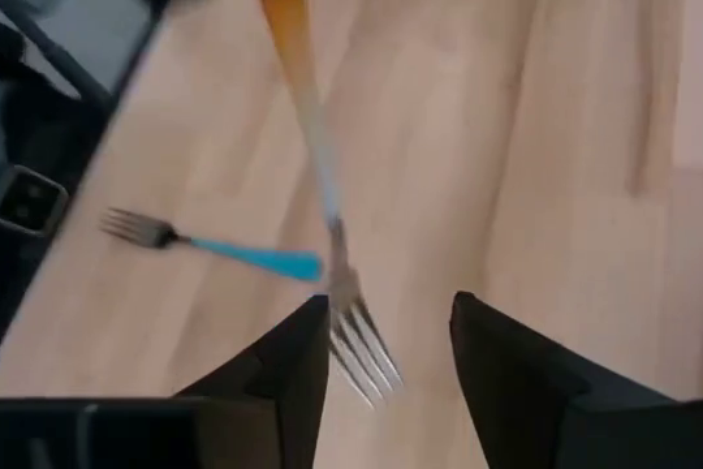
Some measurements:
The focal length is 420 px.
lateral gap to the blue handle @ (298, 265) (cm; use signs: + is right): -4.8
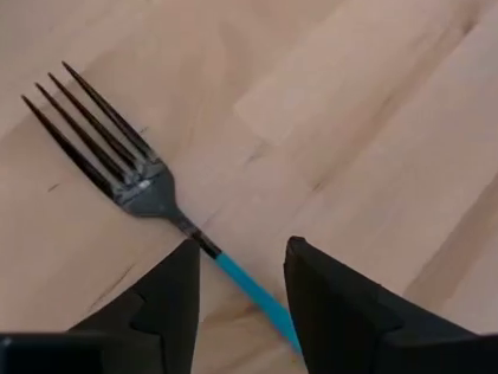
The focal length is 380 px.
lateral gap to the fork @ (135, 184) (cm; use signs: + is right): -3.5
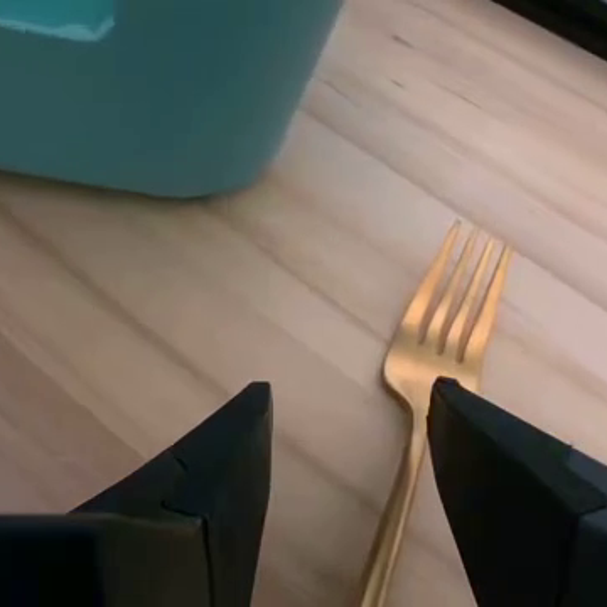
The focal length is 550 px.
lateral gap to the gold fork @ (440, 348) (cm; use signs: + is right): 2.5
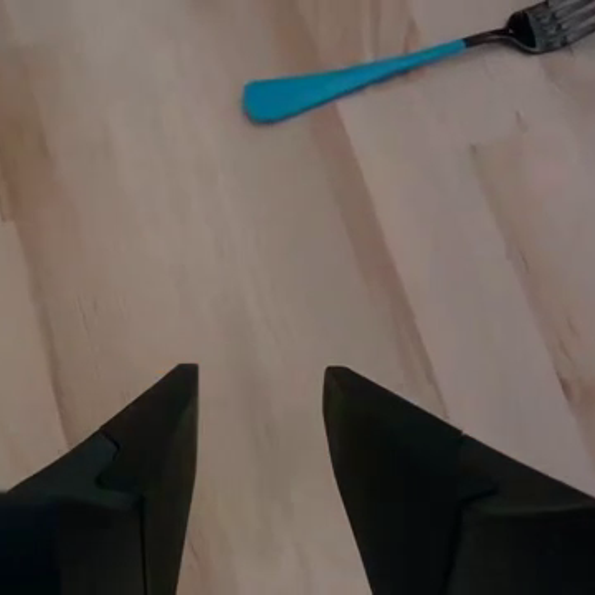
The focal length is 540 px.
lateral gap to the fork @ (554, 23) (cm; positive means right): 13.3
